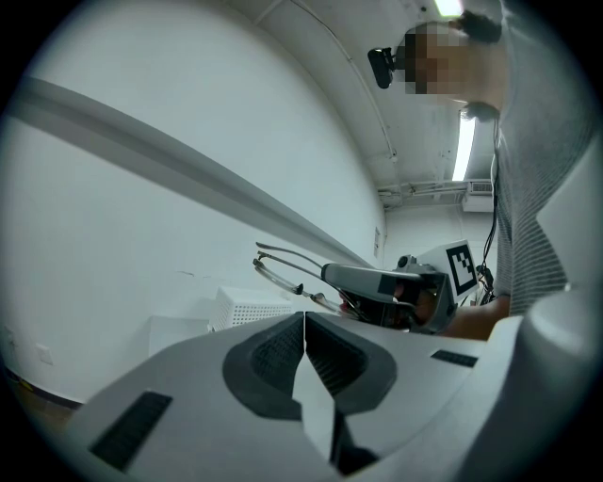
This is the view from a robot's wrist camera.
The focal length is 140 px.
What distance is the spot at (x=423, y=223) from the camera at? Somewhere near 2.31 m.
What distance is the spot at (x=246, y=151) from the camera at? Somewhere near 0.59 m.
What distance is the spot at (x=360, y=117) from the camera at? Somewhere near 1.31 m.
